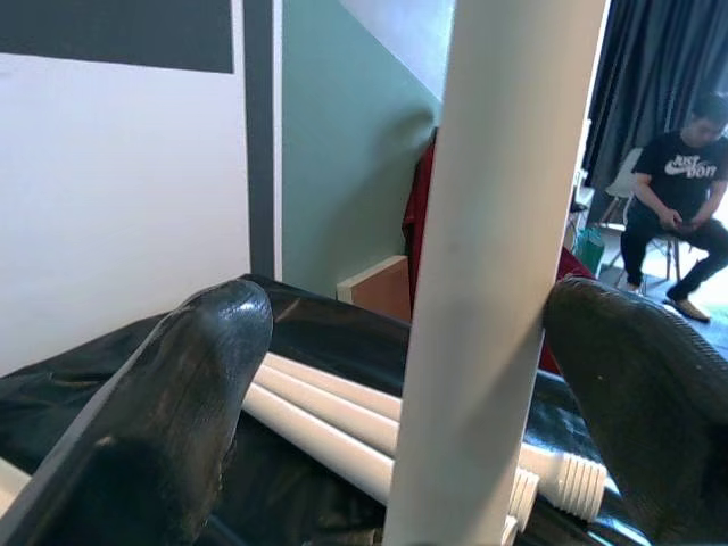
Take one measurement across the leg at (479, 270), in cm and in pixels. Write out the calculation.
Real size ≈ 2.7 cm
Edges: (421, 263), (553, 280)
Size in pixels = √((553 - 421)² + (280 - 263)²) = 133 px
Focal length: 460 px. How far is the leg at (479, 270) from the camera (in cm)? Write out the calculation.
Depth = focal length × real size / size in pixels = 460 × 2.7 / 133 = 9.3 cm
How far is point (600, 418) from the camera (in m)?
0.078
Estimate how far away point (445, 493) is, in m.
0.099
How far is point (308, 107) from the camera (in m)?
0.934
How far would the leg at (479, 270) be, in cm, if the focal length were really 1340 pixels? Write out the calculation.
Depth = focal length × real size / size in pixels = 1340 × 2.7 / 133 = 27.2 cm
